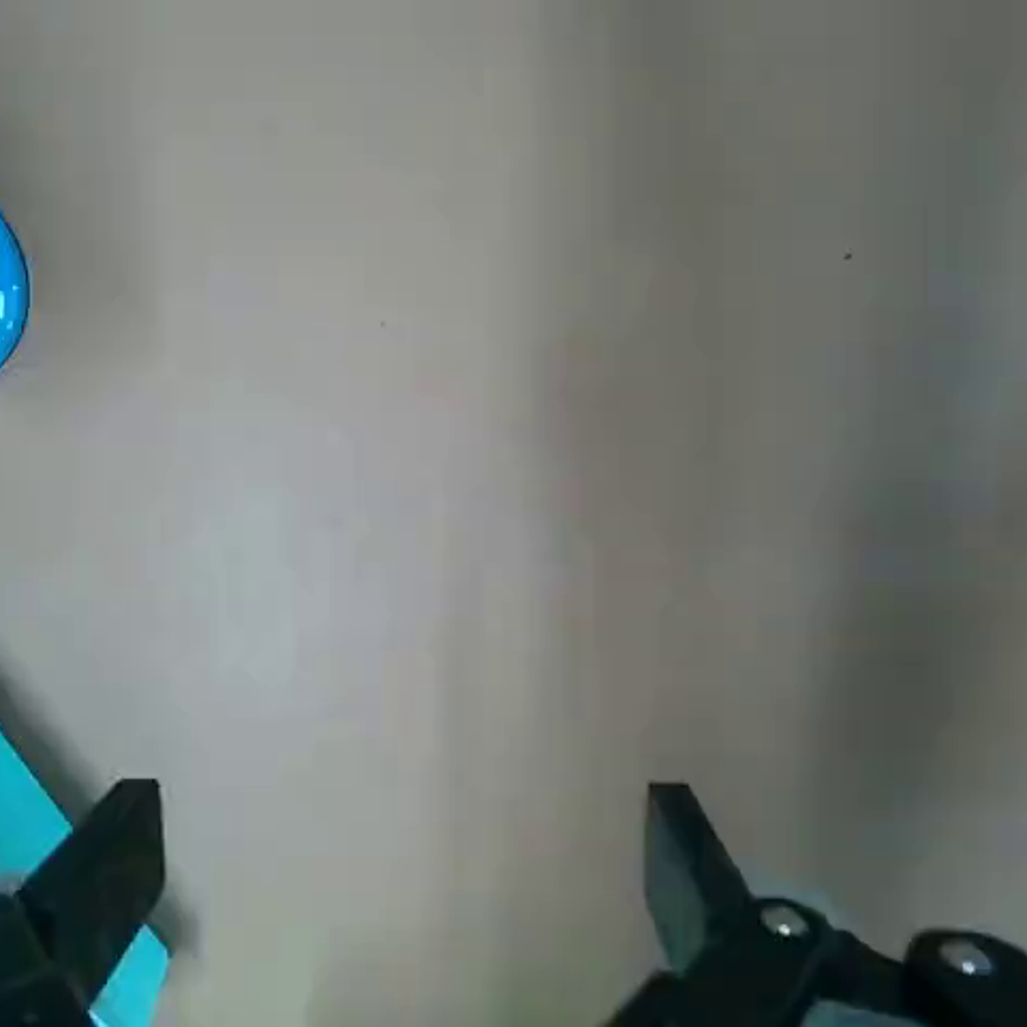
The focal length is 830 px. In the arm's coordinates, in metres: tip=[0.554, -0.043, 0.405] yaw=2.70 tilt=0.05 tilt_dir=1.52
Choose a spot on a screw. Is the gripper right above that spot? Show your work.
Screw: pixel (959, 953)
Going straight down, the gripper lands at: (438, 494)
Offset right in the picture ≈ 0.063 m
Offset up in the picture ≈ 0.016 m, after correcting for the viewing angle (in raw pixels, the point is below the landing spot)
Picture right, in the arm's axes = (cos(yaw), sin(yaw)) = (cos(2.70), sin(2.70)) = (-0.904, 0.427)
Picture up, in the arm's axes = (-sin(yaw), cos(yaw)) = (-0.427, -0.904)
Move = offset right × picture right + offset up × picture up = 0.063 × (-0.904, 0.427) + 0.016 × (-0.427, -0.904) = (-0.064, 0.012) m
Goal = tip + move = (0.554, -0.043) + (-0.064, 0.012) = (0.490, -0.031) m
Distance to move = √((-0.064)² + 0.012²) = 0.065 m
Lined up (within 0.02 m)? 0.065 ≥ 0.02, so no
